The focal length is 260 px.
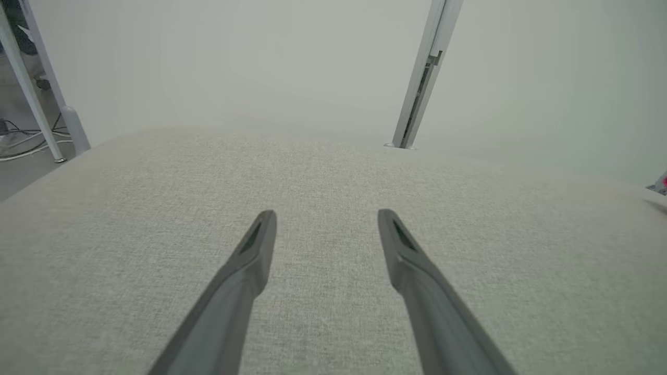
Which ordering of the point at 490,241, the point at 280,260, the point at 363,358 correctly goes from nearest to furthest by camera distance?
the point at 363,358 → the point at 280,260 → the point at 490,241

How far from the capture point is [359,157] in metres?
0.390

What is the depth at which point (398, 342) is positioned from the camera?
0.166 m

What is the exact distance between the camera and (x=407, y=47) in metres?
0.656

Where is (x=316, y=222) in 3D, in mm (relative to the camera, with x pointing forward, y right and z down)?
(246, -17, 23)

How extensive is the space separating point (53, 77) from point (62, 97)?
6.0 centimetres

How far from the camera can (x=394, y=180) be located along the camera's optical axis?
1.085ft

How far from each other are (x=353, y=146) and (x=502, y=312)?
316 mm

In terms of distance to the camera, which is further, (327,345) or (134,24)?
(134,24)

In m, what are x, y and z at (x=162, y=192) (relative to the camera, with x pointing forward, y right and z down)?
(0.260, -0.177, -0.007)

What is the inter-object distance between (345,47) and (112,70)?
66.1 centimetres

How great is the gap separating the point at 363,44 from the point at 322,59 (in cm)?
11.4

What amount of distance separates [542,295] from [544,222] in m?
0.129

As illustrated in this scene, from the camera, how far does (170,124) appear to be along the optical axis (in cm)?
77.8

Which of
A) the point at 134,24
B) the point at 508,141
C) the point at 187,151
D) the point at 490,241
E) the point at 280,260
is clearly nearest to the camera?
the point at 280,260

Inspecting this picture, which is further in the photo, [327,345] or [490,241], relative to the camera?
[490,241]

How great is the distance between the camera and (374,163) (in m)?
0.373

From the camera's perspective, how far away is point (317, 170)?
33.2cm

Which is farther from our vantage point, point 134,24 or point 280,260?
point 134,24

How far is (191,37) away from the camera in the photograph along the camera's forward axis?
643 mm

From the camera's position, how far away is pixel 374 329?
0.558 ft

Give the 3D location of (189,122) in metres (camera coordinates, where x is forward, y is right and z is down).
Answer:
(0.778, -0.447, -0.237)

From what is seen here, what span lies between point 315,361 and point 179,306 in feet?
0.316
